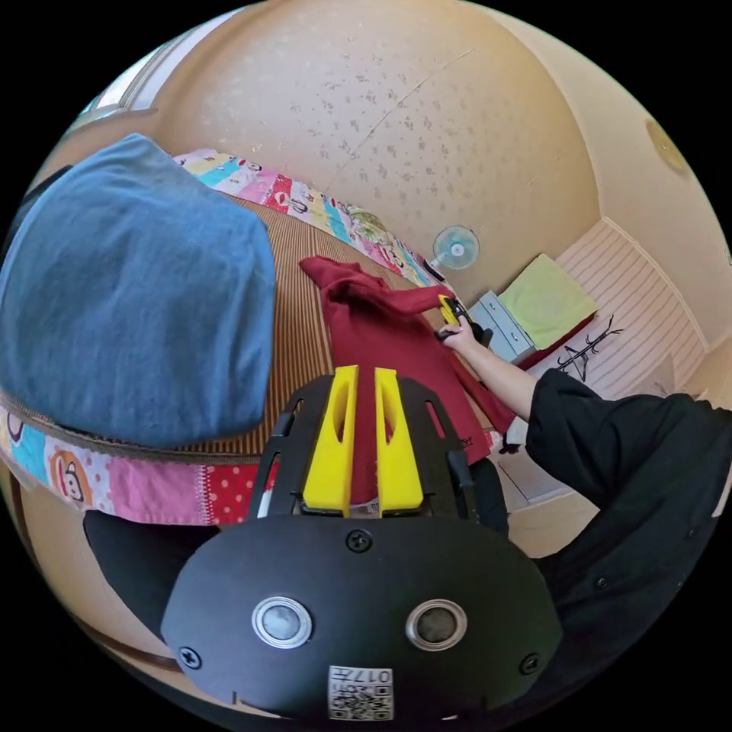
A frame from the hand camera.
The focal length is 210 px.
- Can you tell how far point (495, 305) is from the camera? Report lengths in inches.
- About 101.4 inches
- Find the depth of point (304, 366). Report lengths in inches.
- About 15.9 inches
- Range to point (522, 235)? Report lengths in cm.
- About 194.3 centimetres
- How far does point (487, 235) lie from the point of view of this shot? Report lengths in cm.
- About 193.4 centimetres
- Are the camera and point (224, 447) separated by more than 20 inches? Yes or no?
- No
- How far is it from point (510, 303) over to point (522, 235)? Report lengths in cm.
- About 95.3 centimetres
